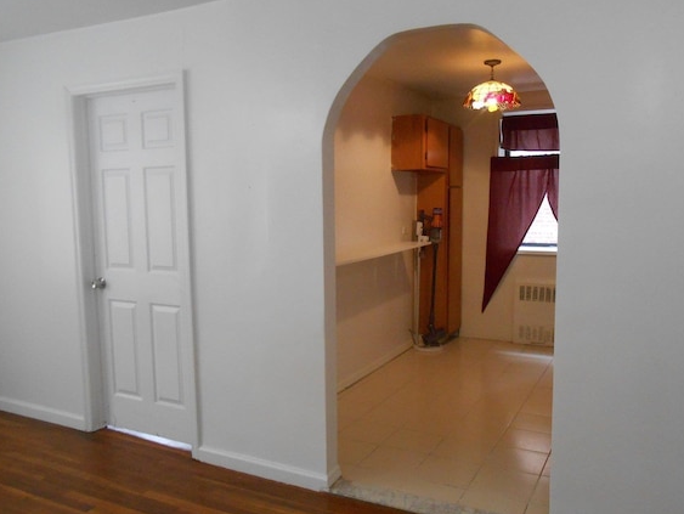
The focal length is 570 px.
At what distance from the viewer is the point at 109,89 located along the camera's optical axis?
3.29m

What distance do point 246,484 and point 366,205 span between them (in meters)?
2.45

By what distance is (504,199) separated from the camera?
556 cm

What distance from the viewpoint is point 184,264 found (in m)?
3.12

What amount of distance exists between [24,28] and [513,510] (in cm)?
368

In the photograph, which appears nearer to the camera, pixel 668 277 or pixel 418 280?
pixel 668 277

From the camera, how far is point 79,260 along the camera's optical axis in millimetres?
3524

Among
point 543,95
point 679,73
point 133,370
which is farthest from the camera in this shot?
point 543,95

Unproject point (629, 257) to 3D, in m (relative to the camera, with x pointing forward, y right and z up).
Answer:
(2.19, 1.11, 0.00)

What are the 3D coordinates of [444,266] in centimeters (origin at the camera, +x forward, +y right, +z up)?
(564, 101, -10)

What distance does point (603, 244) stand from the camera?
223cm

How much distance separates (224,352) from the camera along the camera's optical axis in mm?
3088

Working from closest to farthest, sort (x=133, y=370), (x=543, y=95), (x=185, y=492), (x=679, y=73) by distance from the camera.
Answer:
(x=679, y=73), (x=185, y=492), (x=133, y=370), (x=543, y=95)

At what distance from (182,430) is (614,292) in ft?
8.09

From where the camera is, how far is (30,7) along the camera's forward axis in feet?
9.78

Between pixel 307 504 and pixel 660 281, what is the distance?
1.85m

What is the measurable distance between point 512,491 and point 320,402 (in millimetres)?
1036

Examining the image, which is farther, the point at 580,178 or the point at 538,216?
the point at 538,216

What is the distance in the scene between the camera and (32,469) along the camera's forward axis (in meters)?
3.13

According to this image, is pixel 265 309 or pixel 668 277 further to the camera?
pixel 265 309

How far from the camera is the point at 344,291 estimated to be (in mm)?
4391

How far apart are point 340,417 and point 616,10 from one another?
2.81 m

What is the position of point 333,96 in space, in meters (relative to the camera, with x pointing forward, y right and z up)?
(2.68, -0.04, 0.75)
